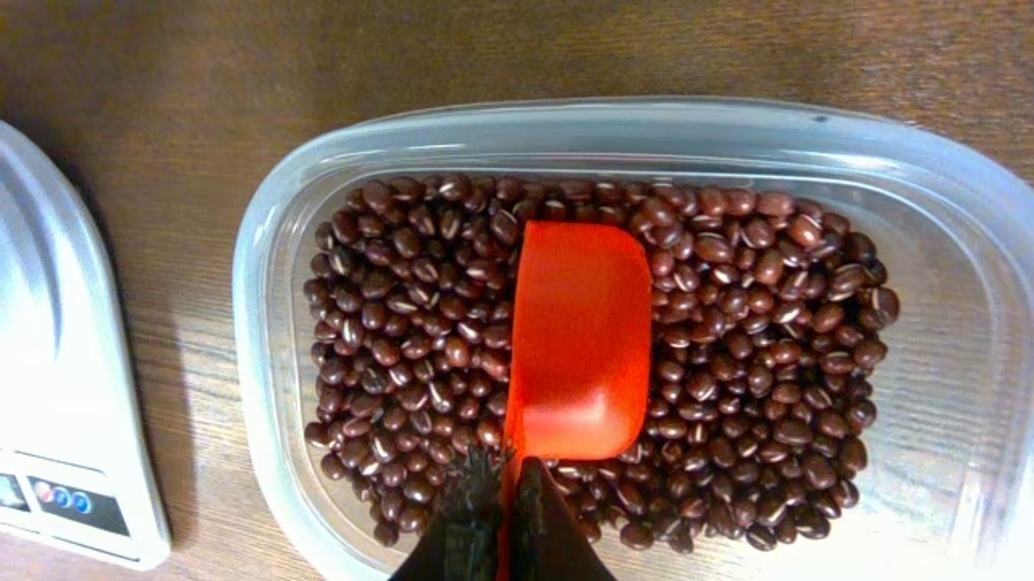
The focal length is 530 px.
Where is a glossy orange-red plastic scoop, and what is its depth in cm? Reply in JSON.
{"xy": [579, 368], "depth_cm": 10.5}
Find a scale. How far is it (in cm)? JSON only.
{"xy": [81, 501], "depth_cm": 25.4}
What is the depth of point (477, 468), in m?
0.09
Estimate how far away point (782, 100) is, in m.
0.14
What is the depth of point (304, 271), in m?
0.13
